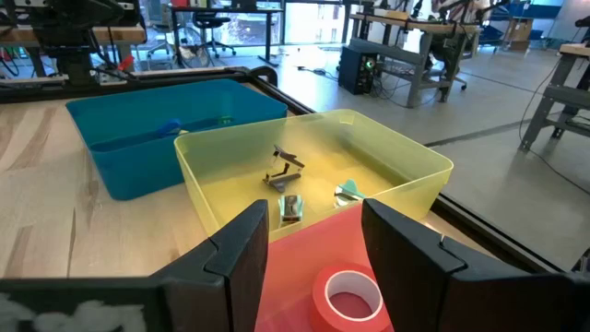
Q: Where does the reddish roll sit, left or right, with respect to the gripper? Tell me briefly.
A: Measured against the claw, the reddish roll lies right.
Q: Before grasping, in my camera's picture, do I need to go up or down to point straight at the reddish roll? Use a full sentence.
A: To aim directly at the reddish roll, the end effector must shift, in its own camera frame, down.
Q: Ignoring left-right and up-down, how far ahead of the fingers along the approach axis is the reddish roll (m)? A rough figure will do. Use a full sentence.
A: Along the tool axis, the reddish roll sits beyond the tool tip by 0.10 m.
